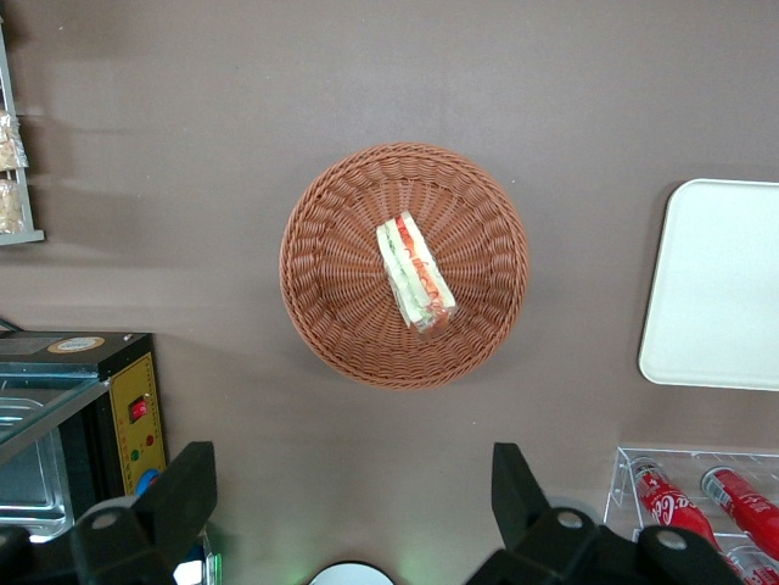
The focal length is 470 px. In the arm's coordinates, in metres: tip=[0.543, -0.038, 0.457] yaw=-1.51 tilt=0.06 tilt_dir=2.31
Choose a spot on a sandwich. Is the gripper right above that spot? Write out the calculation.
Sandwich: at (414, 274)
Where the gripper would land: (396, 277)
Offset right in the image ~ 0.019 m
Offset up in the image ~ 0.004 m
Image right, in the arm's axes = (cos(yaw), sin(yaw)) = (cos(-1.51), sin(-1.51)) = (0.061, -0.998)
Image up, in the arm's axes = (-sin(yaw), cos(yaw)) = (0.998, 0.061)
Move = offset right * image right + offset up * image up = 0.019 * (0.061, -0.998) + 0.004 * (0.998, 0.061) = (0.005, -0.019) m
New position = tip + move = (0.543, -0.038) + (0.005, -0.019) = (0.548, -0.057) m
Distance to move = sqrt(0.005**2 + (-0.019)**2) = 0.01965 m
Lined up (within 0.02 m)? 0.01965 < 0.02, so yes
